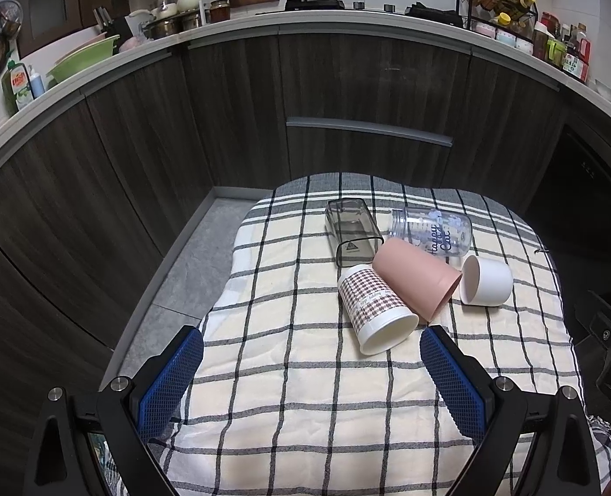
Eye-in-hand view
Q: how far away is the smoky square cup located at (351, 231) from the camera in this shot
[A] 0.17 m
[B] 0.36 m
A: [B] 0.36 m
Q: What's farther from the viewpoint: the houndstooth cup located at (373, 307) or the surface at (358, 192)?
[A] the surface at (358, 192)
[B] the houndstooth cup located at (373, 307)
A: [A] the surface at (358, 192)
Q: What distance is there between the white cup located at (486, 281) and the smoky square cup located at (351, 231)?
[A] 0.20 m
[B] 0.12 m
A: [A] 0.20 m
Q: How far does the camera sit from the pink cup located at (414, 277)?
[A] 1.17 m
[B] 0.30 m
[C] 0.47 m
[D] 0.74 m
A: [B] 0.30 m
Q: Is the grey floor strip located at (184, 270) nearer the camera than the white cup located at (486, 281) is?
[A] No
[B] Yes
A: [A] No
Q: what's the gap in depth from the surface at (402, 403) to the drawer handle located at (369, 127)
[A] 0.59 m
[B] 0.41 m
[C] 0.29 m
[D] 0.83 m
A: [A] 0.59 m
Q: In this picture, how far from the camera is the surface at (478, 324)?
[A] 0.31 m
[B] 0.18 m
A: [A] 0.31 m
